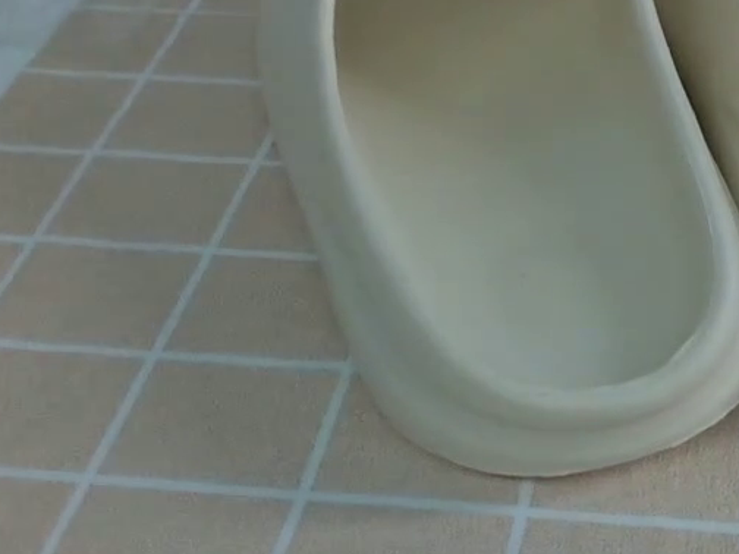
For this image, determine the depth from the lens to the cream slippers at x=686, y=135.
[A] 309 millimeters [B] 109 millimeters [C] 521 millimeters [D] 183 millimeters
[A] 309 millimeters
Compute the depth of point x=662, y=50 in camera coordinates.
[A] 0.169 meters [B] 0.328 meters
[B] 0.328 meters
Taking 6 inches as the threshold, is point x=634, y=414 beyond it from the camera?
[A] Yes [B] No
[A] Yes
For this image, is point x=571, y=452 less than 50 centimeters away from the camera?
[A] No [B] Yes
[B] Yes
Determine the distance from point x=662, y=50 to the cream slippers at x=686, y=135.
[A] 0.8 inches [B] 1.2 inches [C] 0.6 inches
[B] 1.2 inches
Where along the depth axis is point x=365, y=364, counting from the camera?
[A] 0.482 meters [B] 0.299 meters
[B] 0.299 meters
